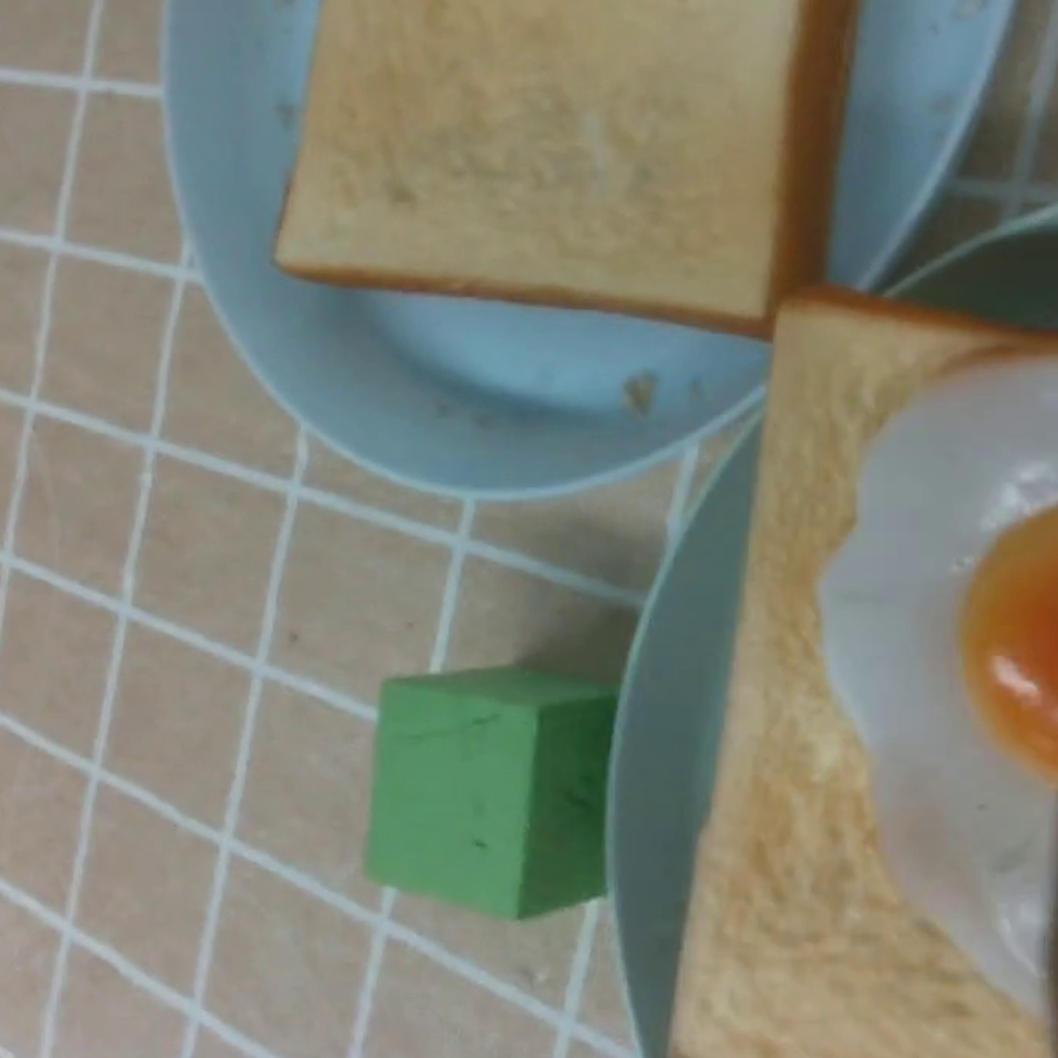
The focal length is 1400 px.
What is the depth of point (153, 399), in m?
0.327
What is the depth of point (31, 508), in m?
0.352
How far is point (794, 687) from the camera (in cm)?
20.0
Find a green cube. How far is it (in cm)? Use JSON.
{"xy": [484, 842], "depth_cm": 22.9}
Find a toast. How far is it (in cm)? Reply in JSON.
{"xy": [574, 115], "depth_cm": 23.8}
